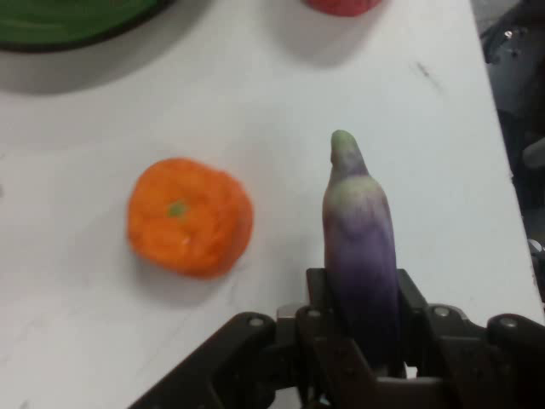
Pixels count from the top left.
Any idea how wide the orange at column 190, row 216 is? roughly 6.0 cm
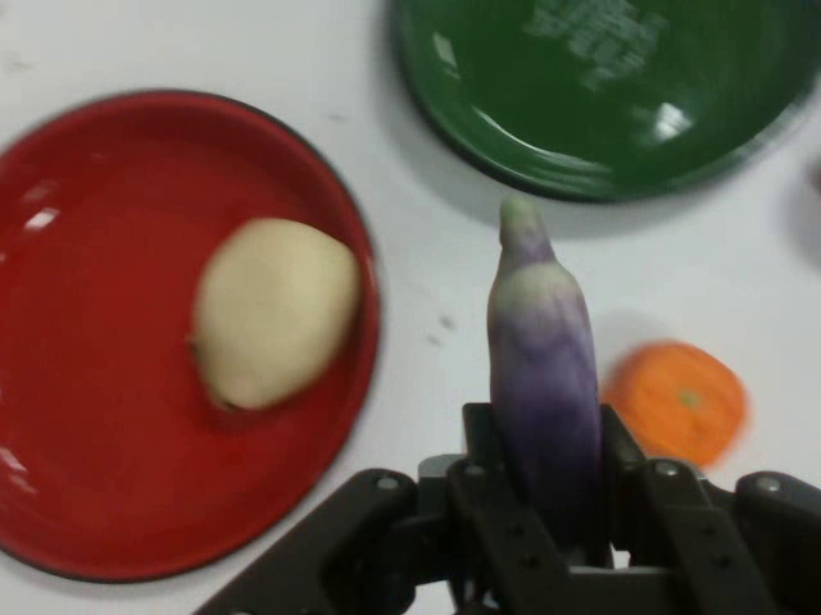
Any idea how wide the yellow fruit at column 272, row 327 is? roughly 7.1 cm
